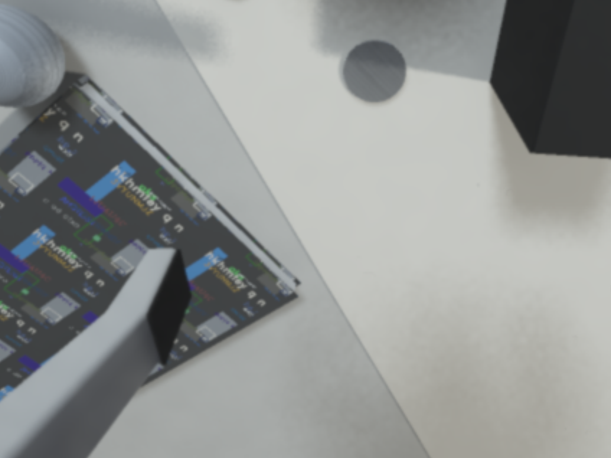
[INFO] the book at (72, 248) z distance from camera: 26.3 centimetres.
[INFO] the ball at (5, 55)/the point at (348, 130) farther from lens: The point at (348, 130).
[INFO] range to the coin at (375, 71): 20.4 centimetres.
[INFO] Euclidean distance the ball at (5, 55) to the book at (72, 248): 10.2 centimetres.
